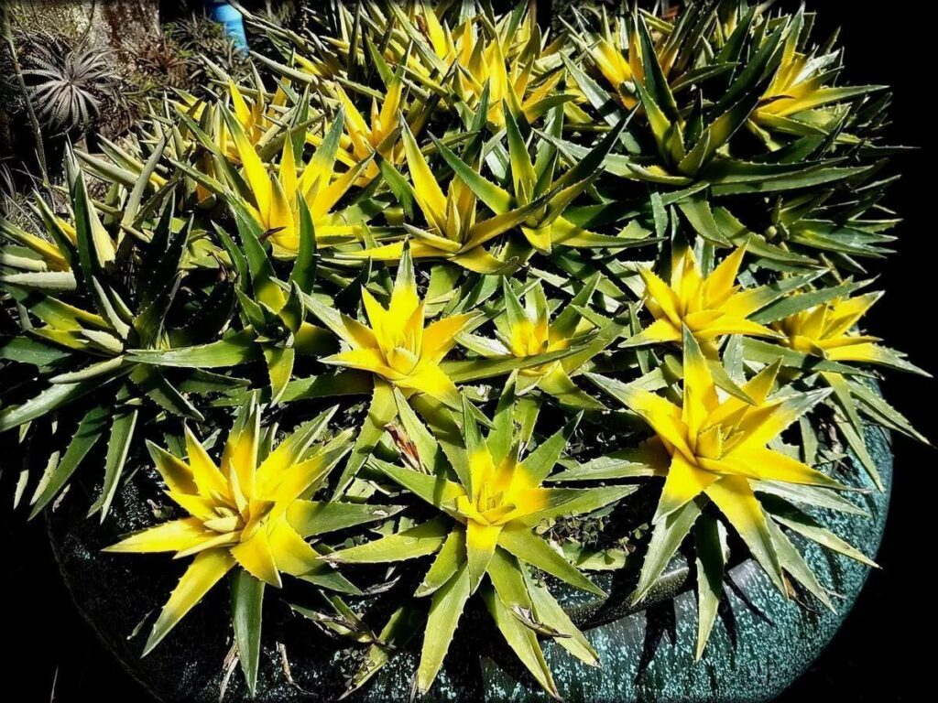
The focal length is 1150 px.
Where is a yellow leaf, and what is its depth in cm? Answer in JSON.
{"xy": [190, 592], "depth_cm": 96.2}
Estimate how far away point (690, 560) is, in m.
1.09
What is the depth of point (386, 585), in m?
1.02
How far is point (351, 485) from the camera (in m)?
1.04
